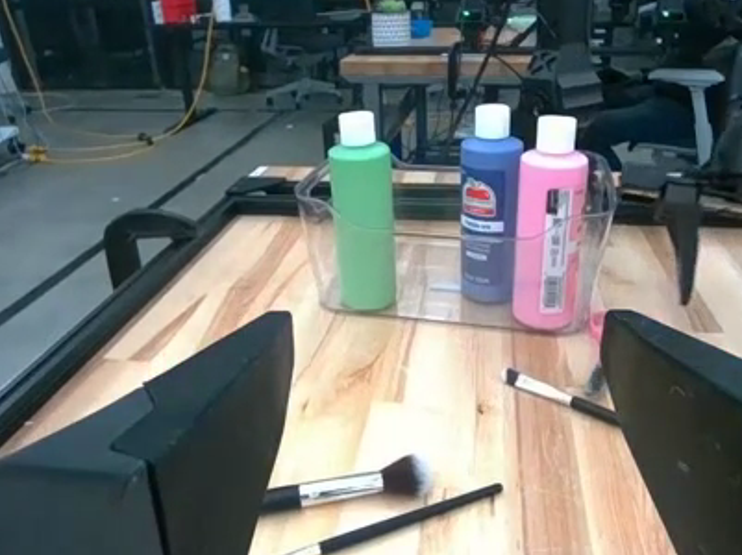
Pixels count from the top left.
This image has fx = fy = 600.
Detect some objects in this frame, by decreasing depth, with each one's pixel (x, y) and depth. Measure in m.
- clear plastic bin: [430, 243], 0.478 m
- green paint bottle: [359, 165], 0.455 m
- makeup brush: [513, 378], 0.425 m
- makeup brush: [408, 476], 0.337 m

